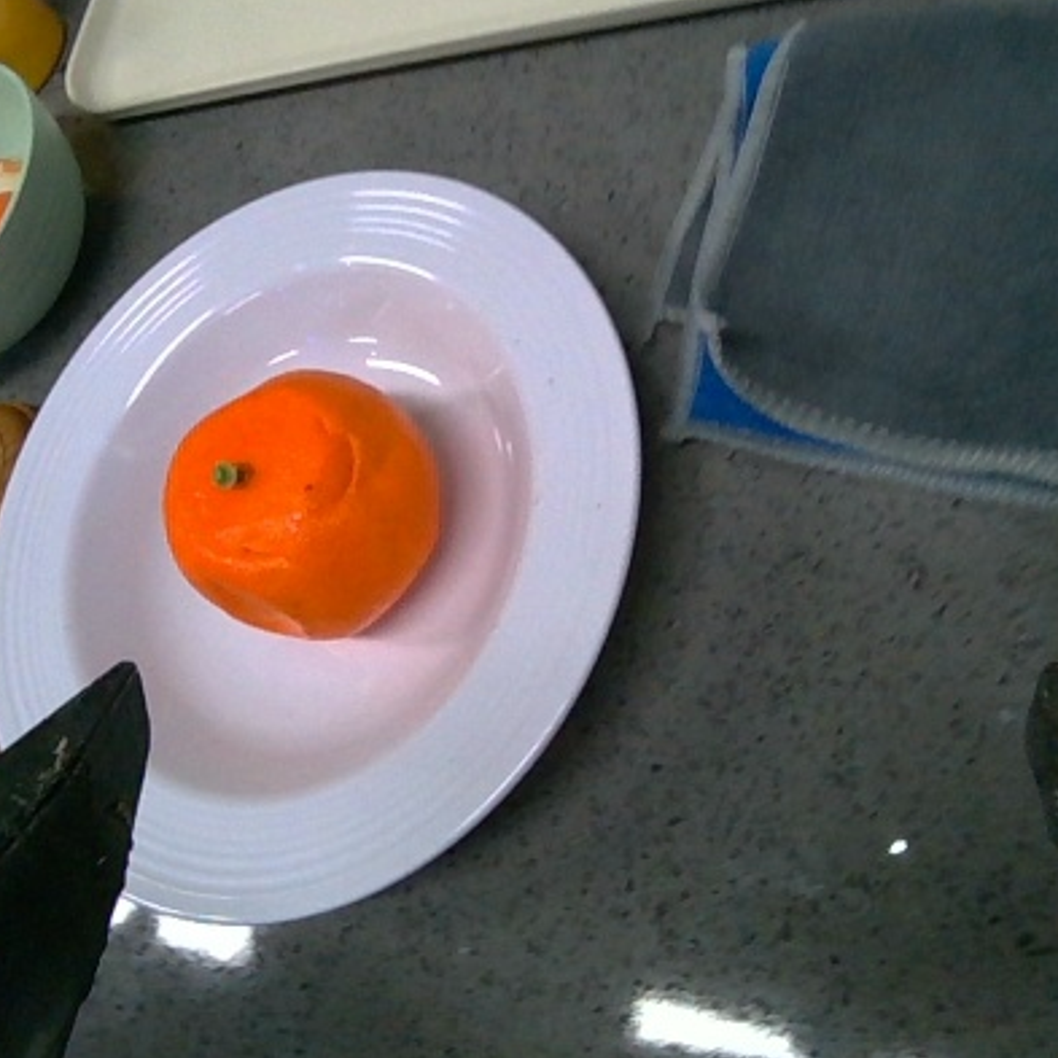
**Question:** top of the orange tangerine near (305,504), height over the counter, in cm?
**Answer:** 6.4

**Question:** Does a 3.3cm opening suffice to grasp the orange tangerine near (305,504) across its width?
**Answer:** no

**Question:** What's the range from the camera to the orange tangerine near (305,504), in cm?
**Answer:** 27.1

